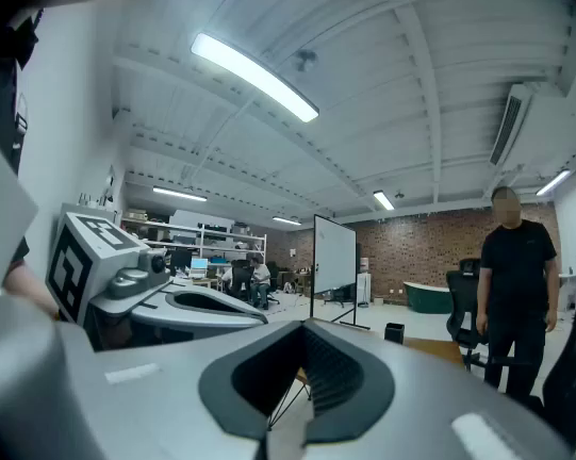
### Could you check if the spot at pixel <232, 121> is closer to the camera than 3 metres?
Yes.

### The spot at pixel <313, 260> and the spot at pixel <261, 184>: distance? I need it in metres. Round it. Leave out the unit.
2.4

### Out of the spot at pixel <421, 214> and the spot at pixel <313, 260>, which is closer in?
spot at pixel <313, 260>

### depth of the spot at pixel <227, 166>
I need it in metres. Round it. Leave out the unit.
3.0

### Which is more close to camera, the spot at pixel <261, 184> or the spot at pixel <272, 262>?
spot at pixel <261, 184>

